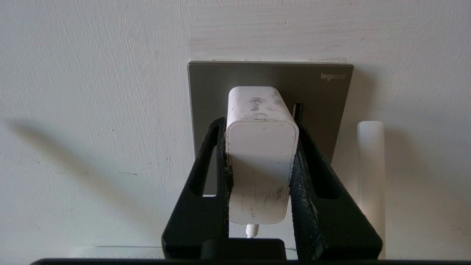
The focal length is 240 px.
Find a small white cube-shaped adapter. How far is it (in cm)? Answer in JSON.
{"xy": [259, 154], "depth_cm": 10.3}
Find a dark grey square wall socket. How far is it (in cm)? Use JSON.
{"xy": [316, 95], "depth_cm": 13.0}
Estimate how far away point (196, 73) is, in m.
0.128
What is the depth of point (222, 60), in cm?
13.0
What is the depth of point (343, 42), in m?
0.124
